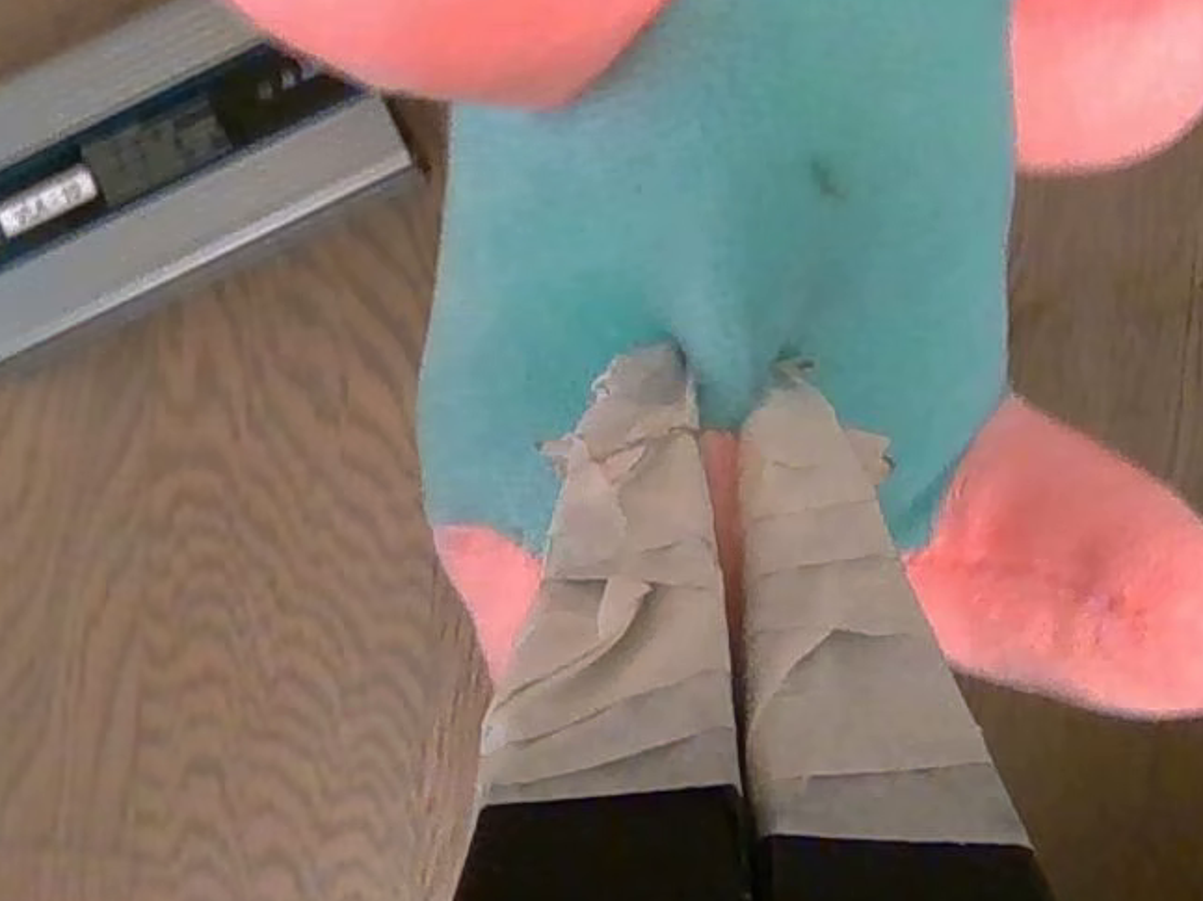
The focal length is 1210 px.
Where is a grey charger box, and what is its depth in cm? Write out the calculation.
Pixel: (131, 168)
Endpoints: (70, 48), (183, 291)
Span in pixels = √((183 - 70)² + (291 - 48)²) = 268 px
Actual span ≈ 10.9 cm
Distance from the camera = focal length · actual span / span in pixels = 1210 · 10.9 / 268 = 49.2 cm
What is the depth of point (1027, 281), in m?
0.563
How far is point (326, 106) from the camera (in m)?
0.502
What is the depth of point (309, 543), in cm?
57.0
